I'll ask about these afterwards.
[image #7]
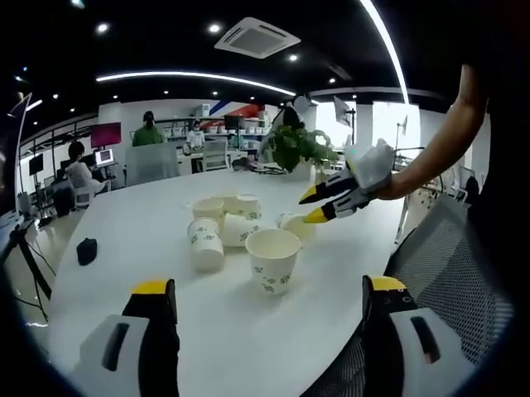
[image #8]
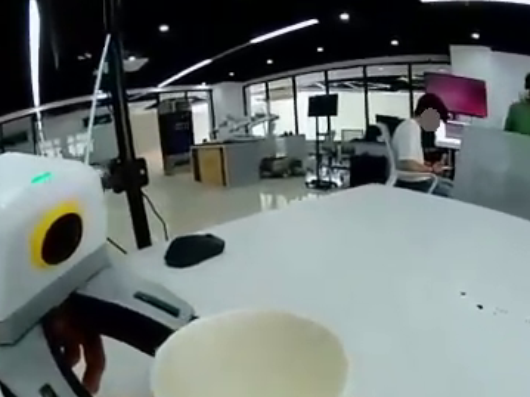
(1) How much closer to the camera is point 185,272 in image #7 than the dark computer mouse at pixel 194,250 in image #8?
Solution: 20.8 centimeters
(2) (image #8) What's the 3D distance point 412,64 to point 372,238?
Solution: 548.8 centimeters
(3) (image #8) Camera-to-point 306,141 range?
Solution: 541.7 centimeters
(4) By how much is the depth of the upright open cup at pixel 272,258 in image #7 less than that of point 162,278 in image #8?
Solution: 22.3 centimeters
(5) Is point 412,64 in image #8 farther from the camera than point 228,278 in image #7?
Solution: Yes
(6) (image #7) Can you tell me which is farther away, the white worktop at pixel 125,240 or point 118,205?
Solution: Point 118,205
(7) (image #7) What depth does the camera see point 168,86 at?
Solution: 369.6 centimeters
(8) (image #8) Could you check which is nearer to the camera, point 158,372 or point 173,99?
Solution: Point 158,372
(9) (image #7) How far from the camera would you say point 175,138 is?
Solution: 444.6 centimeters
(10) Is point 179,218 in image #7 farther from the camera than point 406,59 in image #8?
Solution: No
